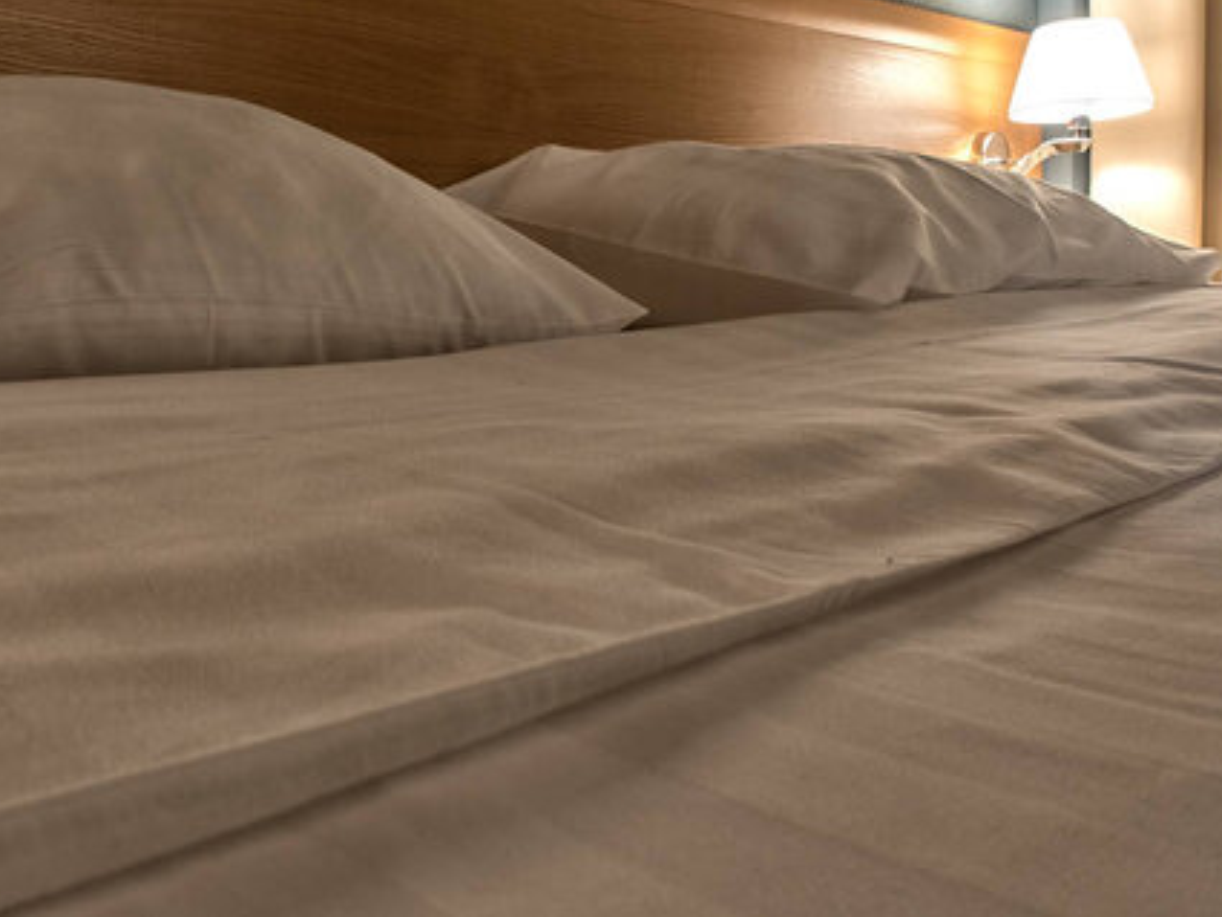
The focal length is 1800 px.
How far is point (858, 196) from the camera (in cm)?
148.9
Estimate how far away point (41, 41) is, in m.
1.48
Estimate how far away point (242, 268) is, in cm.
114.7
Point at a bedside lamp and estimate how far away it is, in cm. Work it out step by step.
Position in the image: (1071, 87)
Edge pixels: (984, 162), (1128, 35)
Span in the image = sqrt((1128 - 984)^2 + (162 - 35)^2) = 192 px
True span: about 24.2 cm
Depth = focal length * true span / span in the image = 1800 * 24.2 / 192 = 226.9 cm
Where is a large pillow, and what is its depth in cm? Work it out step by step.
Position in the image: (815, 225)
Edge pixels: (452, 191), (1217, 260)
Span in the image = sqrt((1217 - 452)^2 + (260 - 191)^2) = 768 px
True span: about 64.1 cm
Depth = focal length * true span / span in the image = 1800 * 64.1 / 768 = 150.2 cm
